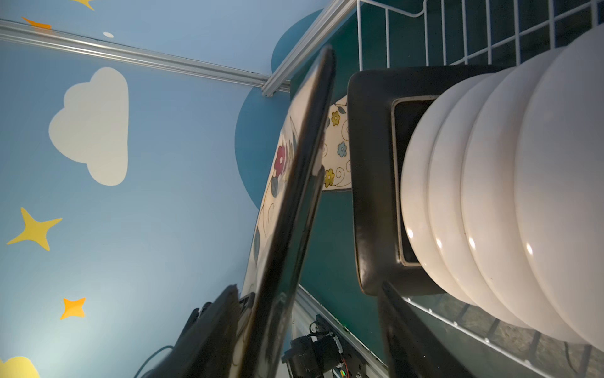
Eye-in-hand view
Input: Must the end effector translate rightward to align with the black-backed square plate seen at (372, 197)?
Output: yes
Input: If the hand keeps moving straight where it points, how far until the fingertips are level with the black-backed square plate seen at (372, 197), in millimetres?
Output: Looks like 98 mm.
